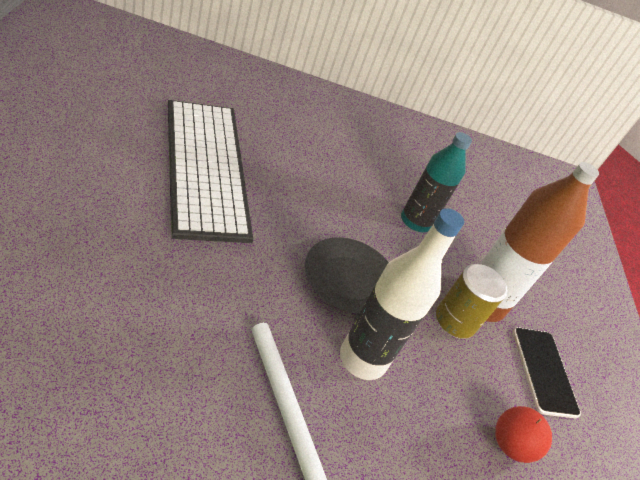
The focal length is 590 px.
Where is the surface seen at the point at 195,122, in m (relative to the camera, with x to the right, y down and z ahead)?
(-0.237, -0.224, 1.117)

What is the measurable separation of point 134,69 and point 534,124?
0.919 metres

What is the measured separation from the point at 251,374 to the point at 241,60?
81.2cm

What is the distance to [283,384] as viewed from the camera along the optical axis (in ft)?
2.554

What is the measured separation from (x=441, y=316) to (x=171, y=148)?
1.819ft

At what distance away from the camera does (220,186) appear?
1.020 metres

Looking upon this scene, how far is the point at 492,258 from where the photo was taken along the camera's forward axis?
3.105 ft

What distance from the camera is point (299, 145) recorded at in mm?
1191

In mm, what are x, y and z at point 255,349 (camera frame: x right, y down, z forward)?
(-92, 155, 833)

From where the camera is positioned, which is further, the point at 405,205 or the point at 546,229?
the point at 405,205

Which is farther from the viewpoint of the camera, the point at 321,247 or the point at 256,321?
the point at 321,247

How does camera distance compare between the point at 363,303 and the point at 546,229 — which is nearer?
the point at 546,229

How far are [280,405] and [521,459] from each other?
1.108 ft

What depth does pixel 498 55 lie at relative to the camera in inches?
51.21

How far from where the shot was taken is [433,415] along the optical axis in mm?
844

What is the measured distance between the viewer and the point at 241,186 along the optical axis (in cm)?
103.6

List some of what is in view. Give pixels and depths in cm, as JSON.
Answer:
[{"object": "keyboard", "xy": [206, 175], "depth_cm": 102.7}, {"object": "bottle", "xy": [399, 301], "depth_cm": 72.9}]

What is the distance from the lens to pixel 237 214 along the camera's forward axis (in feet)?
3.220
